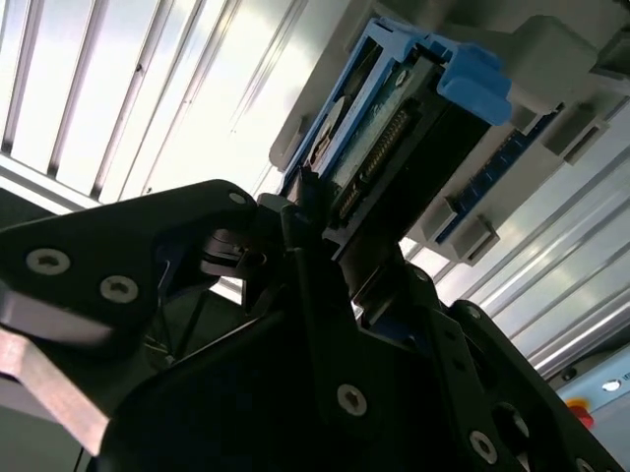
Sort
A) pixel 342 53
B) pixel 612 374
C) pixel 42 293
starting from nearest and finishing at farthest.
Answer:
pixel 42 293 < pixel 342 53 < pixel 612 374

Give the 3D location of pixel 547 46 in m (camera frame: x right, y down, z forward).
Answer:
(0.090, -0.072, 0.149)

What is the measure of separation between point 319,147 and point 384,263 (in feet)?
0.254

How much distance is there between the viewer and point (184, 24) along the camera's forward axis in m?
0.283

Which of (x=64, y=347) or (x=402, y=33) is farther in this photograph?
(x=402, y=33)

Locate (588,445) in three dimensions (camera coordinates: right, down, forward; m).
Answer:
(0.060, 0.046, 0.084)

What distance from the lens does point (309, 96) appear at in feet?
0.982

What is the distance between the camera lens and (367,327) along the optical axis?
12.0cm

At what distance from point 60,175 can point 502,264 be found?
423 mm

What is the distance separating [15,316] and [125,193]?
12.77 inches

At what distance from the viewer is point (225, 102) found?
1.020 ft

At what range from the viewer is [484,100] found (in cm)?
9.6

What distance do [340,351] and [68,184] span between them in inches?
14.54

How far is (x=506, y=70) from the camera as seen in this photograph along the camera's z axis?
6.25 inches

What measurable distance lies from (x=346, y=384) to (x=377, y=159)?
66 millimetres

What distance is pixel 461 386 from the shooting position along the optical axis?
79mm

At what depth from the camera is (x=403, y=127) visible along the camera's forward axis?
0.106 meters

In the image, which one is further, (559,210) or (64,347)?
(559,210)

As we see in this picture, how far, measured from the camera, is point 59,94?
31.3 cm

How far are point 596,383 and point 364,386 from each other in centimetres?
45.5

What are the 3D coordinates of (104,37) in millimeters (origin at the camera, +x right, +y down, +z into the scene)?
(-156, -148, 290)

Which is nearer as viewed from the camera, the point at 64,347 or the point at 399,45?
the point at 64,347

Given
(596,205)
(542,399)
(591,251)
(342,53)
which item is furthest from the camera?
(591,251)
